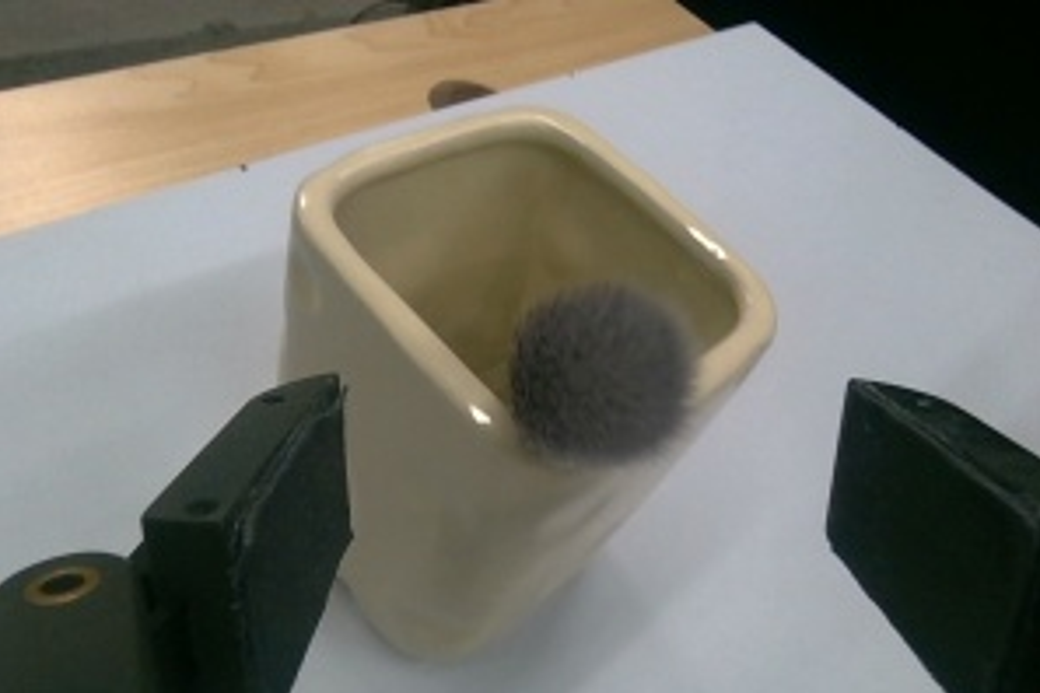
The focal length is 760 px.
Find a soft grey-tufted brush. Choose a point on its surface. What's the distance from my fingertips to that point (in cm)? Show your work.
Where the fingertips would meet: pixel (582, 433), depth ≈ 11.2 cm
Soft grey-tufted brush: pixel (600, 372), depth ≈ 10.1 cm
Ahead = object depth − fingertip depth = 10.1 − 11.2 = -1.1 cm
Right of the fingertips ≈ 0.1 cm
Down from the fingertips ≈ -0.8 cm
Distance = √(ahead² + right² + down²) = √((-1.1)² + 0.1² + (-0.8)²) = 1.4 cm
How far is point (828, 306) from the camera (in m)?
0.356
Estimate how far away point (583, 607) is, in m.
0.230
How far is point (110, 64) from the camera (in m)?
1.347
